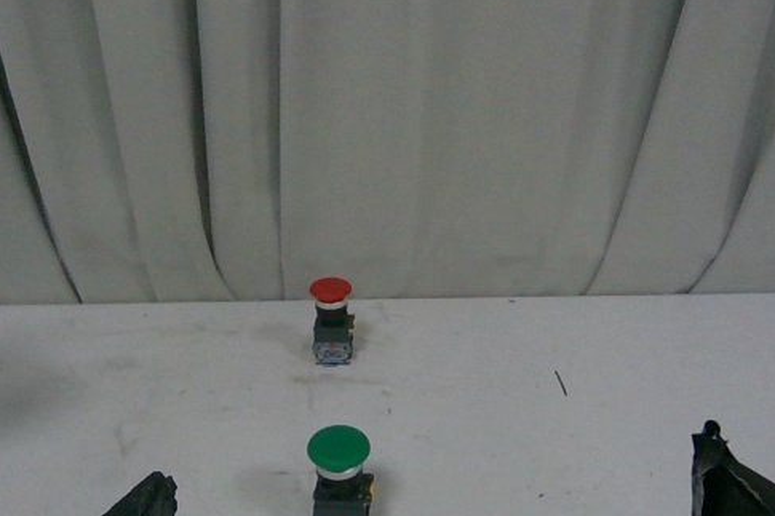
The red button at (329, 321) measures 3.5cm across.
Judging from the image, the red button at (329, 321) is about 8.1cm long.
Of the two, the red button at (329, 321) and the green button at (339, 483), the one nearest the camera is the green button.
